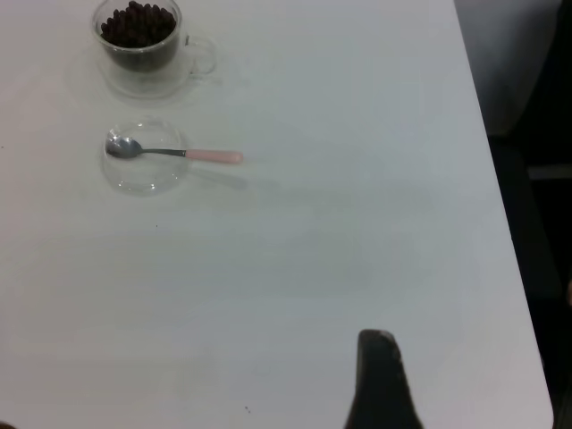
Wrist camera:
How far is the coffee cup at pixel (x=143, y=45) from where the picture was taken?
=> From the viewpoint of this photo, the coffee cup at pixel (x=143, y=45) is 0.539 metres away.
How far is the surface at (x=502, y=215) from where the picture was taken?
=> From the viewpoint of this photo, the surface at (x=502, y=215) is 0.533 metres away.
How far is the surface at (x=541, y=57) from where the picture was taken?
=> From the viewpoint of this photo, the surface at (x=541, y=57) is 0.939 metres away.
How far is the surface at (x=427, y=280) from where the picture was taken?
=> From the viewpoint of this photo, the surface at (x=427, y=280) is 0.497 metres away.
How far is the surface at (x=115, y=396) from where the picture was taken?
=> From the viewpoint of this photo, the surface at (x=115, y=396) is 0.438 metres away.
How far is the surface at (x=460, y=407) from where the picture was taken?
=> From the viewpoint of this photo, the surface at (x=460, y=407) is 0.443 metres away.
